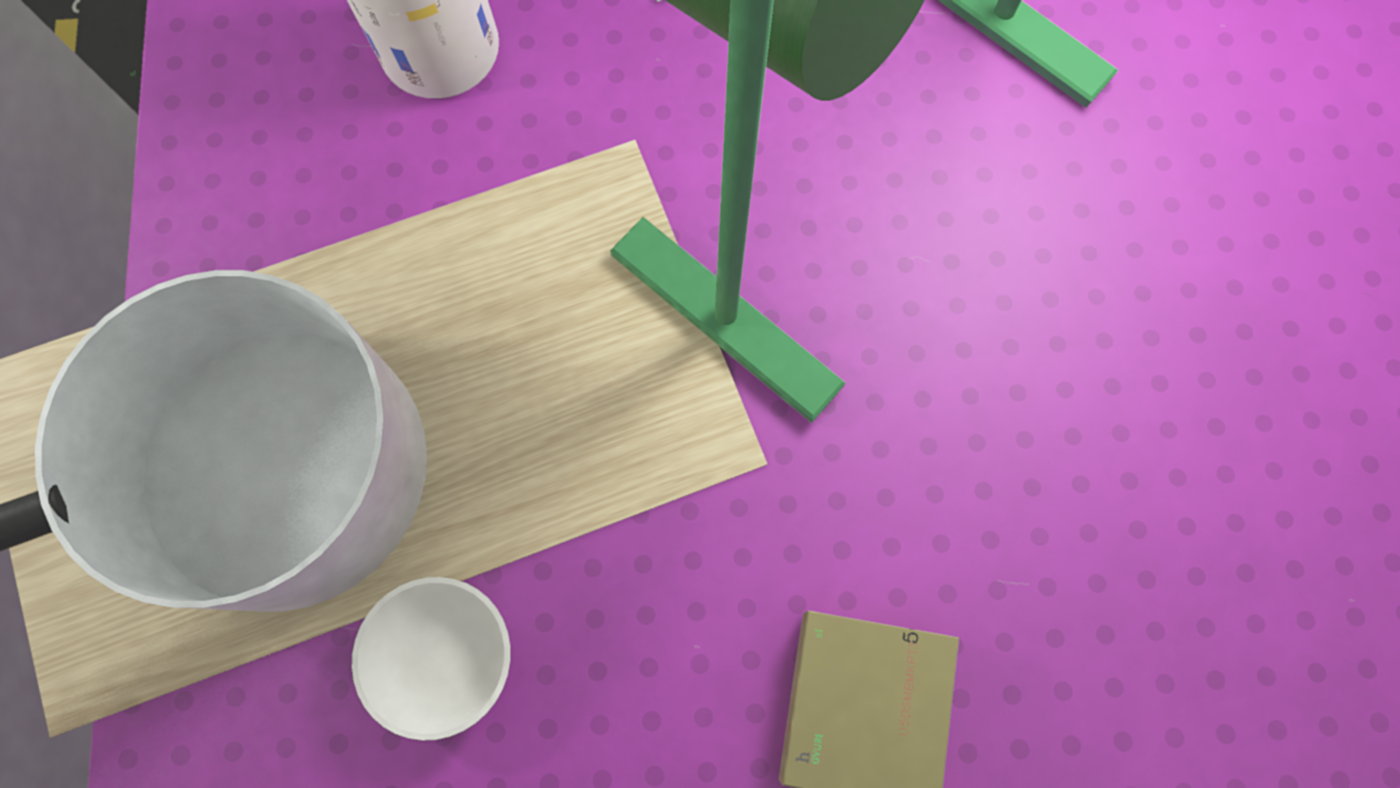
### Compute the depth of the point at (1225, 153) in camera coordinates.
Roughly 65.2 cm.

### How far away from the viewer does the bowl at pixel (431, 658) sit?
Roughly 56.6 cm.

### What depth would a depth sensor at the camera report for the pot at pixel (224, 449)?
Roughly 59.5 cm.

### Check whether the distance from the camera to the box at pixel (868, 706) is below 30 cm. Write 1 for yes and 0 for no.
0

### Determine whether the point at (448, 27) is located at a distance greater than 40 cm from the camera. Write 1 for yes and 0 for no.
1

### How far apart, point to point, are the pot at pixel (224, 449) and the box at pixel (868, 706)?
Roughly 39.2 cm.

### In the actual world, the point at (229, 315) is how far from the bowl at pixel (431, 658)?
Roughly 22.2 cm.

